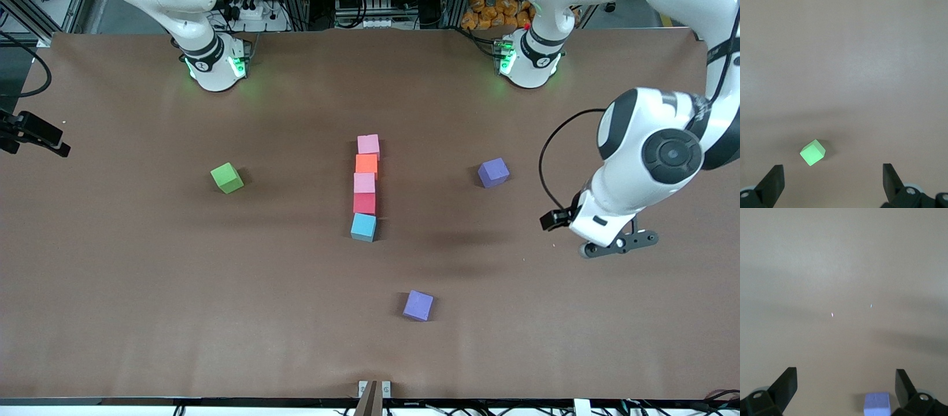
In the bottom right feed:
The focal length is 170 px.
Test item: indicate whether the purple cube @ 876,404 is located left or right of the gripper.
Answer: right
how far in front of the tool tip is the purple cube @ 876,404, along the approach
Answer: 225 millimeters
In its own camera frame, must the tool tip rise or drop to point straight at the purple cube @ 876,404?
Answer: down
